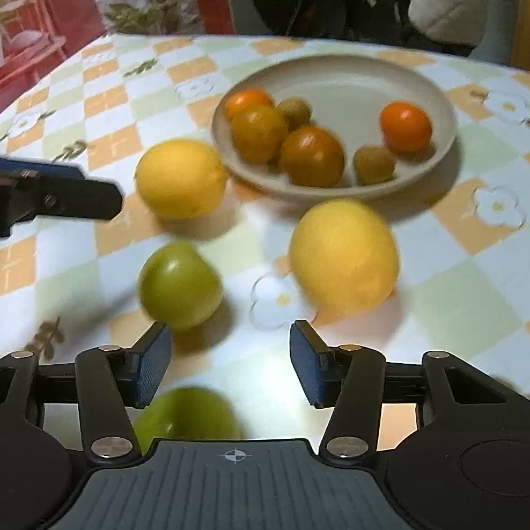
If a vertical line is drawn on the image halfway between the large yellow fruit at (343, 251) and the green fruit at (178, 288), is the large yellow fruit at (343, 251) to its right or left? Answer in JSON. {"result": "right"}
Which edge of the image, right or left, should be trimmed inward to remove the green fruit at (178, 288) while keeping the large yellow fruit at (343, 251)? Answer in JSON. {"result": "left"}
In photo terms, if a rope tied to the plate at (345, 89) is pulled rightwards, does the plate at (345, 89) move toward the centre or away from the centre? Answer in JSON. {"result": "away from the centre"}
